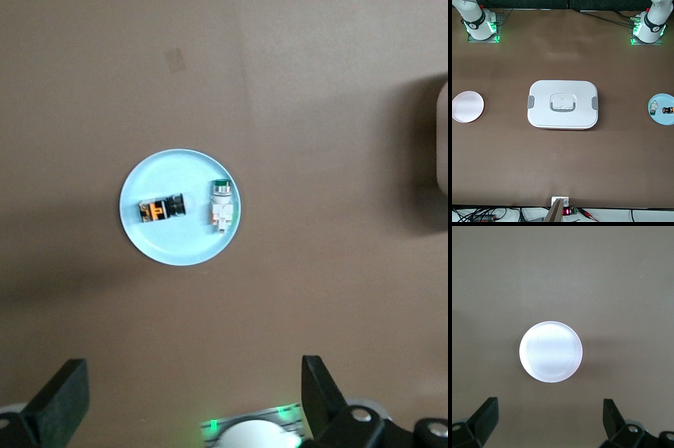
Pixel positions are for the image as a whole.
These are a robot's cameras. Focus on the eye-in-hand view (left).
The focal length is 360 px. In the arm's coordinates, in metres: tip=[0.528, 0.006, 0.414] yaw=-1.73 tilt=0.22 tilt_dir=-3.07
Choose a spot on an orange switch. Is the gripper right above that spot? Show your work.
Orange switch: pixel (162, 208)
Going straight down, the gripper lands at: (199, 187)
Error right in the image ≈ -0.057 m
Error up in the image ≈ -0.026 m
Image right, in the arm's axes = (cos(yaw), sin(yaw)) = (cos(-1.73), sin(-1.73)) = (-0.159, -0.987)
Image up, in the arm's axes = (-sin(yaw), cos(yaw)) = (0.987, -0.159)
Move = error right × image right + error up × image up = -0.057 × (-0.159, -0.987) + (-0.026) × (0.987, -0.159) = (-0.017, 0.060) m
Target = tip + move = (0.528, 0.006) + (-0.017, 0.060) = (0.511, 0.066) m
Distance to move = √((-0.017)² + 0.060²) = 0.062 m
Lined up (within 0.02 m)? 0.062 ≥ 0.02, so no
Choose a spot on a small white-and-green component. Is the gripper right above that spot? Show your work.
Small white-and-green component: pixel (221, 203)
Going straight down, the gripper lands at: (199, 187)
Error right in the image ≈ 0.034 m
Error up in the image ≈ -0.020 m
Image right, in the arm's axes = (cos(yaw), sin(yaw)) = (cos(-1.73), sin(-1.73)) = (-0.159, -0.987)
Image up, in the arm's axes = (-sin(yaw), cos(yaw)) = (0.987, -0.159)
Move = error right × image right + error up × image up = 0.034 × (-0.159, -0.987) + (-0.020) × (0.987, -0.159) = (-0.025, -0.030) m
Target = tip + move = (0.528, 0.006) + (-0.025, -0.030) = (0.503, -0.024) m
Distance to move = √((-0.025)² + (-0.030)²) = 0.039 m
Lined up (within 0.02 m)? 0.039 ≥ 0.02, so no
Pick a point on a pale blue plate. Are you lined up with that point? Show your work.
Pale blue plate: pixel (163, 244)
Going straight down, the gripper lands at: (199, 187)
Error right in the image ≈ -0.061 m
Error up in the image ≈ -0.091 m
Image right, in the arm's axes = (cos(yaw), sin(yaw)) = (cos(-1.73), sin(-1.73)) = (-0.159, -0.987)
Image up, in the arm's axes = (-sin(yaw), cos(yaw)) = (0.987, -0.159)
Move = error right × image right + error up × image up = -0.061 × (-0.159, -0.987) + (-0.091) × (0.987, -0.159) = (-0.080, 0.075) m
Target = tip + move = (0.528, 0.006) + (-0.080, 0.075) = (0.448, 0.081) m
Distance to move = √((-0.080)² + 0.075²) = 0.110 m
Lined up (within 0.02 m)? 0.110 ≥ 0.02, so no
